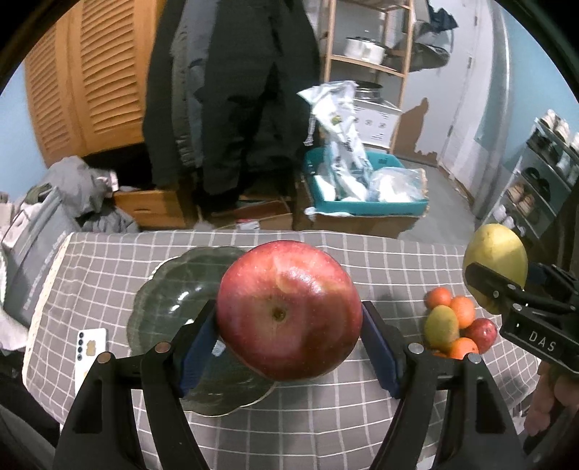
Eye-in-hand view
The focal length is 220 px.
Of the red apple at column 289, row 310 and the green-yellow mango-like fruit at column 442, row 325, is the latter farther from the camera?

yes

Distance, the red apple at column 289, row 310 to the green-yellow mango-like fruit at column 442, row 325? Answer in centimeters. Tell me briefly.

Best guess: 31.0 cm.

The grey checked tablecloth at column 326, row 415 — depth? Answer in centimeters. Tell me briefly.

About 20.6 cm from the camera.

